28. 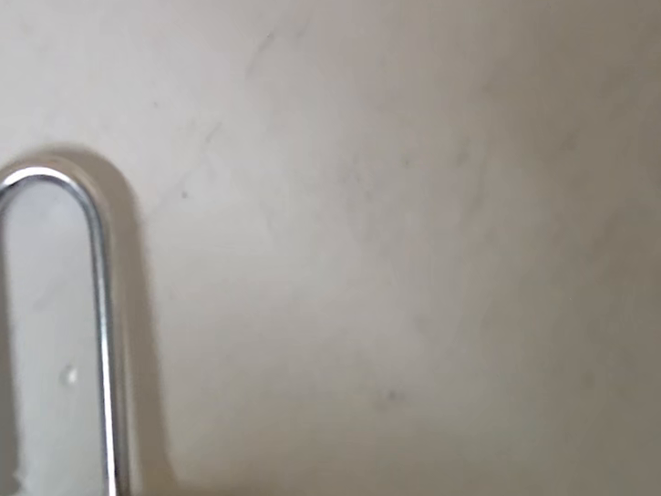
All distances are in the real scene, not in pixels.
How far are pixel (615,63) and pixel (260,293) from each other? 7.2 cm.
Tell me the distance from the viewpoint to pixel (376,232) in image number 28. 10.8 cm.
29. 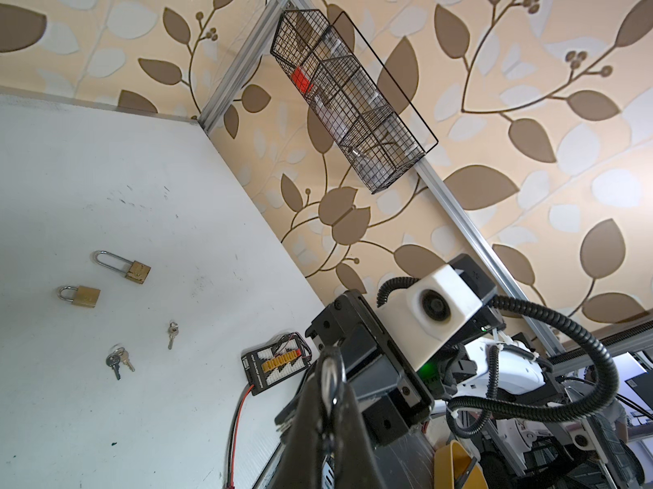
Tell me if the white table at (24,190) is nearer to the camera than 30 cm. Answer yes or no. No.
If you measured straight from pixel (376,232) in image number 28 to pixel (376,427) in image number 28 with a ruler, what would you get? 3.1 cm.
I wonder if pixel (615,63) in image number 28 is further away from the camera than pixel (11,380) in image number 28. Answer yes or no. Yes.
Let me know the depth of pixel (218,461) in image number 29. 39.1 cm.
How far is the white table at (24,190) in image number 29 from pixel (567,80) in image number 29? 92.4 cm.
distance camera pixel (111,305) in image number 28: 9.5 cm.
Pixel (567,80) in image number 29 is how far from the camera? 50.8 cm.
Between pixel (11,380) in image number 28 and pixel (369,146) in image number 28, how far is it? 7.0 cm.
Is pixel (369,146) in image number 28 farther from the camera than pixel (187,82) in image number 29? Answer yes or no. No.
